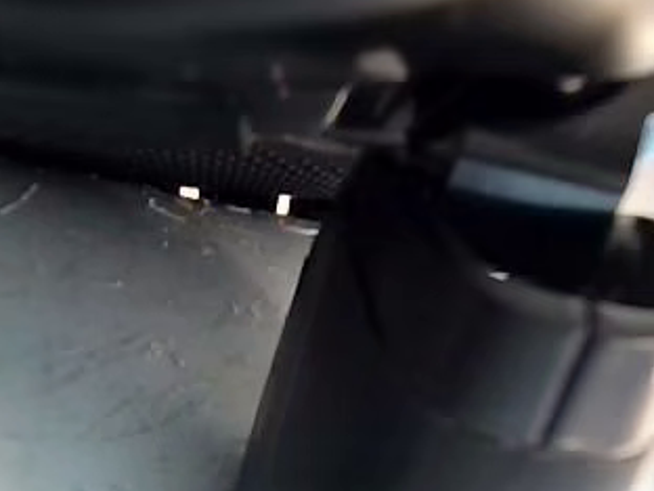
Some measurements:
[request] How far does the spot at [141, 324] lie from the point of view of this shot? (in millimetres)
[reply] 88
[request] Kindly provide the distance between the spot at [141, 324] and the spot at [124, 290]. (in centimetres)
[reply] 0.5
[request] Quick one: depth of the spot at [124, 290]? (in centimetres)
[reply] 8.8
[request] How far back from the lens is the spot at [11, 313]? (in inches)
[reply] 3.2
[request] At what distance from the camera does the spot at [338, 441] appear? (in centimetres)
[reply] 6.2
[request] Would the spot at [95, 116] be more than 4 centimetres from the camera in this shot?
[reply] yes
